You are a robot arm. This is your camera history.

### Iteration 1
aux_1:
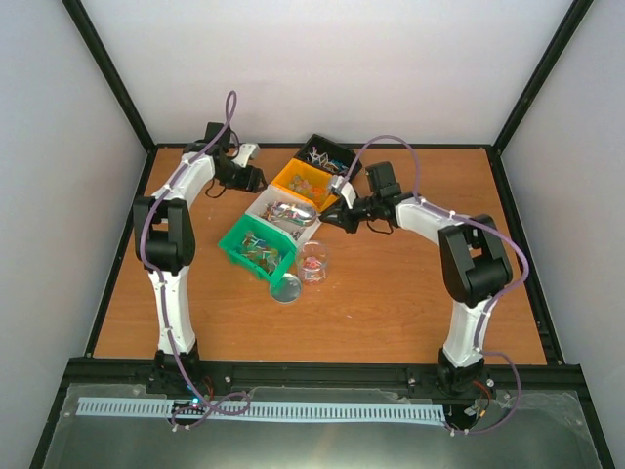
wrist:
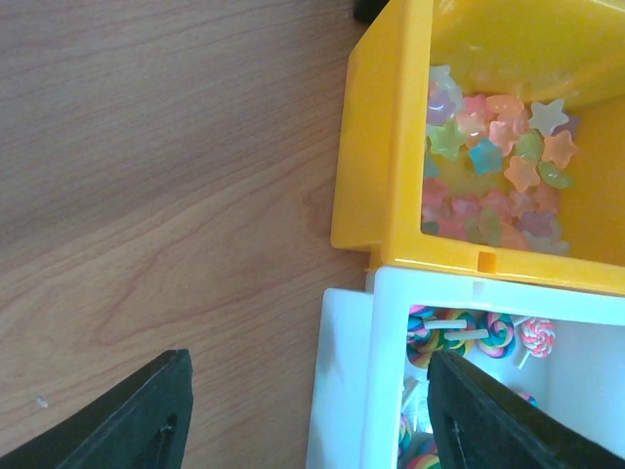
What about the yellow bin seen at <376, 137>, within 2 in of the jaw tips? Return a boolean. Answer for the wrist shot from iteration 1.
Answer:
false

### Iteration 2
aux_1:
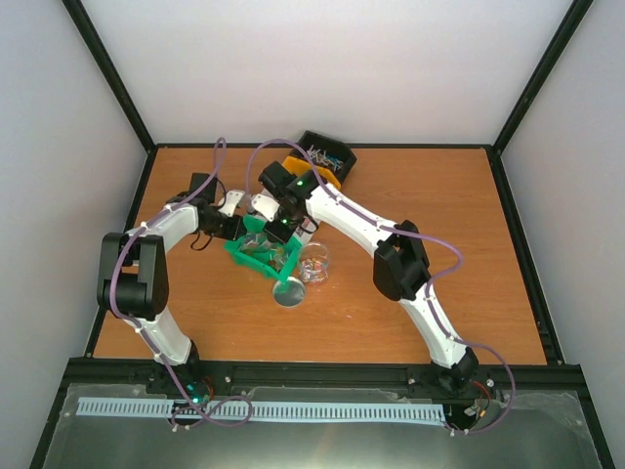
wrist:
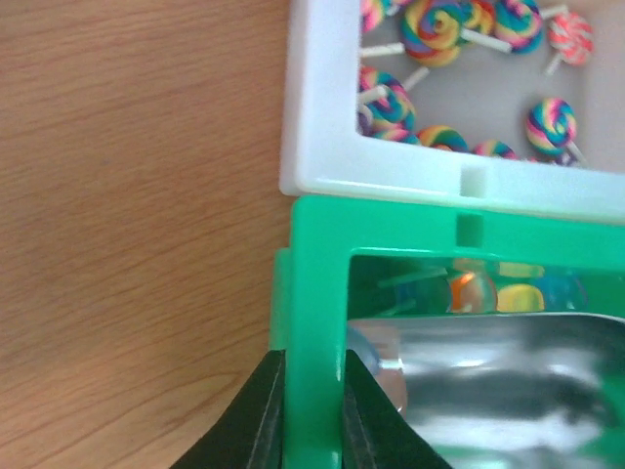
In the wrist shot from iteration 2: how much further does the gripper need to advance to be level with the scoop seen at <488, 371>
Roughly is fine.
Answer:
The fingertips would draw even with the scoop seen at <488, 371> after a forward move of 1 in.
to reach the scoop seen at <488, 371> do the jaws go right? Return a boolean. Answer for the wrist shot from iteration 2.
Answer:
true
